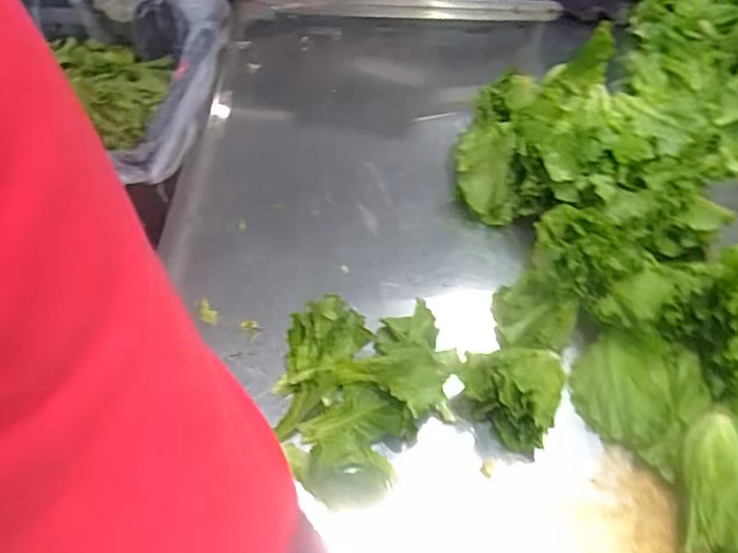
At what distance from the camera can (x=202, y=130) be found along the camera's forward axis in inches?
30.38

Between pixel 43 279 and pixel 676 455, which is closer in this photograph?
pixel 43 279

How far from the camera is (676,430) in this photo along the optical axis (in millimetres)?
518

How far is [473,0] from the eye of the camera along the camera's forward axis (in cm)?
100.7

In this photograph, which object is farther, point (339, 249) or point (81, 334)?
point (339, 249)

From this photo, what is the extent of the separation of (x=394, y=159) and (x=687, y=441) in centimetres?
47.0

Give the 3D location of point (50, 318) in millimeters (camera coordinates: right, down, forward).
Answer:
(-66, 9, 118)

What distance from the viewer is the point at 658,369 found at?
54.7 centimetres

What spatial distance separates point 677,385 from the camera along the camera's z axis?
0.541 meters

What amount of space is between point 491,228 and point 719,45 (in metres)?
0.505

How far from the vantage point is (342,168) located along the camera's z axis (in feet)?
2.482

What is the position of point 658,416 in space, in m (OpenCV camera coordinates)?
(0.272, 0.131, 0.534)

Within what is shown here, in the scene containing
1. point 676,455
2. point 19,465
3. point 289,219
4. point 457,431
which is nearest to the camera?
point 19,465

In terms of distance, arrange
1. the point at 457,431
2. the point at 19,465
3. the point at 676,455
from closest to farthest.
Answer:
1. the point at 19,465
2. the point at 676,455
3. the point at 457,431

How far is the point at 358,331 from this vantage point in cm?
56.2

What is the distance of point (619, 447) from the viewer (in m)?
0.542

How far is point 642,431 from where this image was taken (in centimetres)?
52.7

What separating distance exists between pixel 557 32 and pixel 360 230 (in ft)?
2.208

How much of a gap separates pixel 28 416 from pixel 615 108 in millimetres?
712

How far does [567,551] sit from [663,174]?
1.363 feet

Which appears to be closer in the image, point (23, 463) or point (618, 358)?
point (23, 463)

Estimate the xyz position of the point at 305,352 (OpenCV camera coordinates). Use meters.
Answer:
(-0.063, 0.076, 0.571)

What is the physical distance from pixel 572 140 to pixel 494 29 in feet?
1.772
